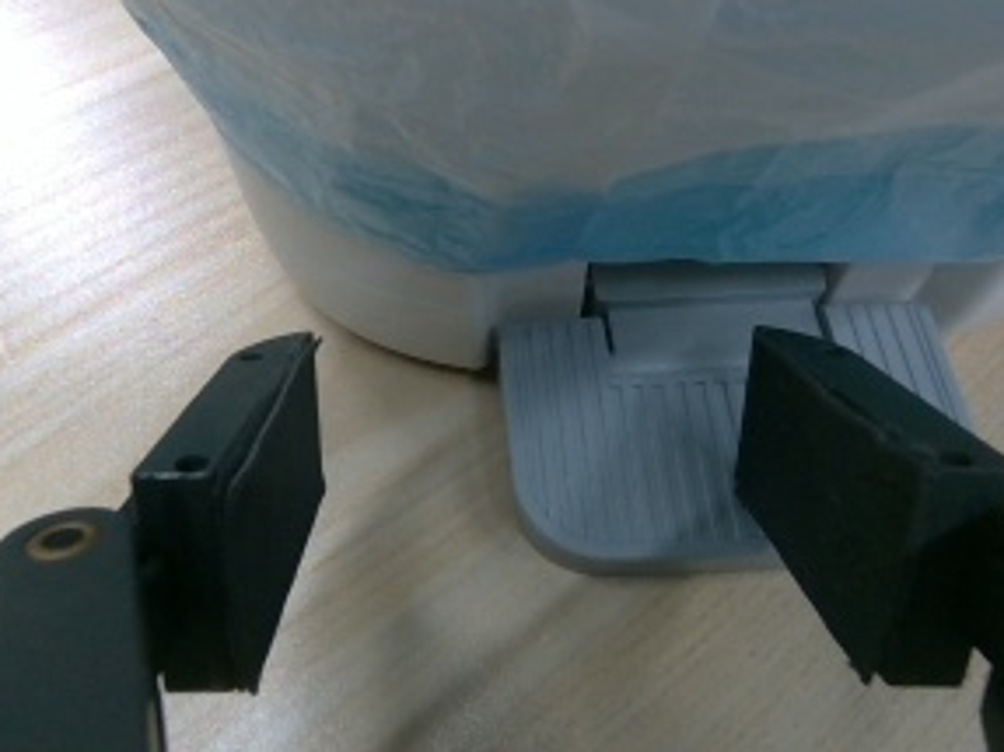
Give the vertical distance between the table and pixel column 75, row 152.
It's 0.0 cm up.

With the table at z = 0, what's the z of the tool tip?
The drop is 1.8 cm.

